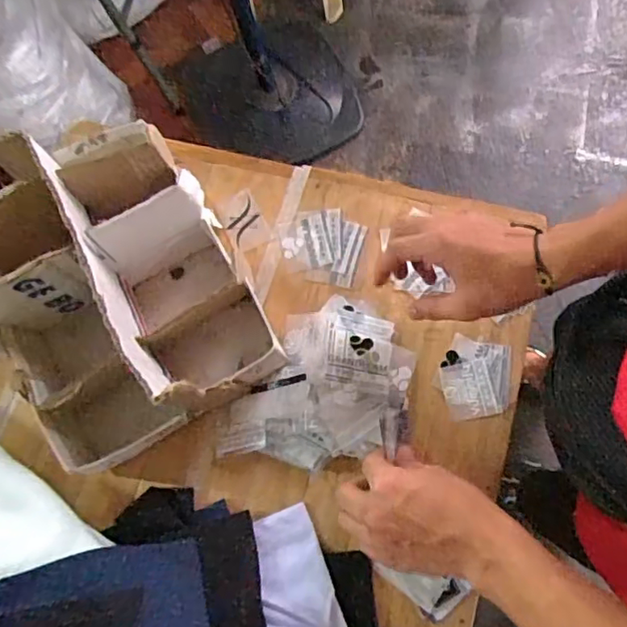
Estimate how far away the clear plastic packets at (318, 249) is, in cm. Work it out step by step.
Edge pixels: (281, 236), (360, 257)
Actual size ~ 8.6 cm
Size in pixels = sqrt((360 - 281)**2 + (257 - 236)**2) = 82 px
Focal length ~ 580 px
Distance = focal length * actual size / size in pixels = 580 * 8.6 / 82 = 60.8 cm
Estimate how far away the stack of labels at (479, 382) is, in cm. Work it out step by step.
Edge pixels: (458, 333), (458, 420)
Actual size ~ 8.4 cm
Size in pixels = 420 - 333 = 87 px
Distance = focal length * actual size / size in pixels = 580 * 8.4 / 87 = 56.0 cm
